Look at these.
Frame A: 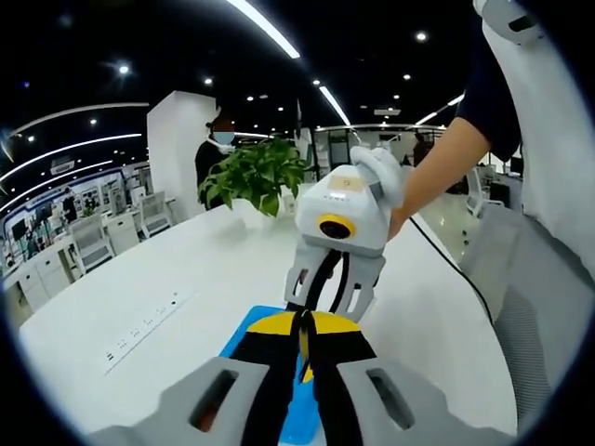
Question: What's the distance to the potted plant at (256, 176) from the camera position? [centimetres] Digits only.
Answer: 59.9

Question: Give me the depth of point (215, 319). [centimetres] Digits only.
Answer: 29.1

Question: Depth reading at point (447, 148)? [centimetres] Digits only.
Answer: 18.8

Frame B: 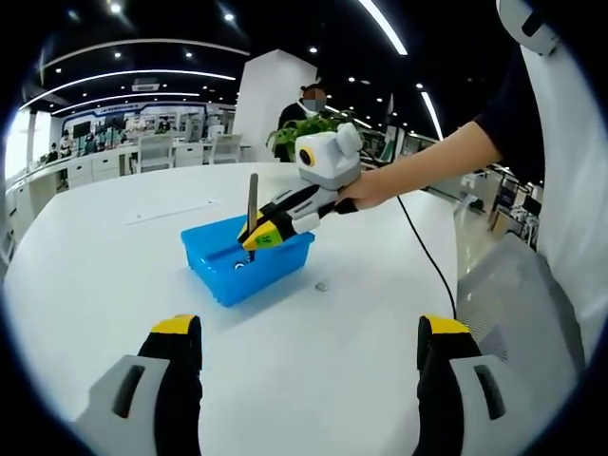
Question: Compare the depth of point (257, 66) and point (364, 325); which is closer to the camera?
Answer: point (364, 325)

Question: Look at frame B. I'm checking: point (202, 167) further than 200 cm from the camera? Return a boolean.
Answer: false

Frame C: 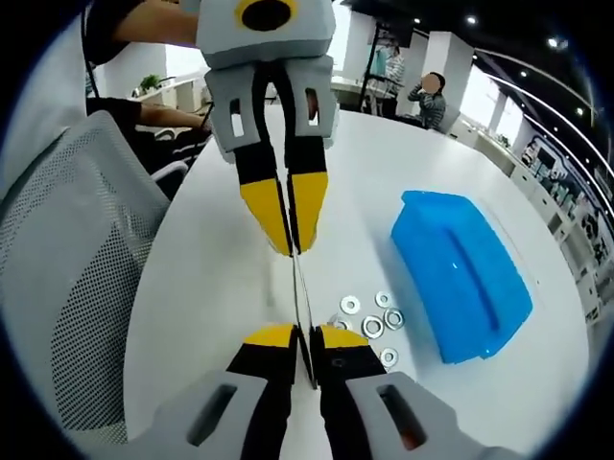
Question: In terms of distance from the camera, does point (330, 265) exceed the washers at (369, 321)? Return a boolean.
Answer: true

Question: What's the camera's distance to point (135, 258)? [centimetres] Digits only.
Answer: 16.2

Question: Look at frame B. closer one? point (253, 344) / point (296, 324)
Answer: point (253, 344)

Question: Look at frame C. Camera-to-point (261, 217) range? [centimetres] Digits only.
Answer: 10.9

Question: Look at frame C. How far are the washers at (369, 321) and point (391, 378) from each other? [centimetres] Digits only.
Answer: 9.4

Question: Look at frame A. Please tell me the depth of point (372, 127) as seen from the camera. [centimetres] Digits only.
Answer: 504.2

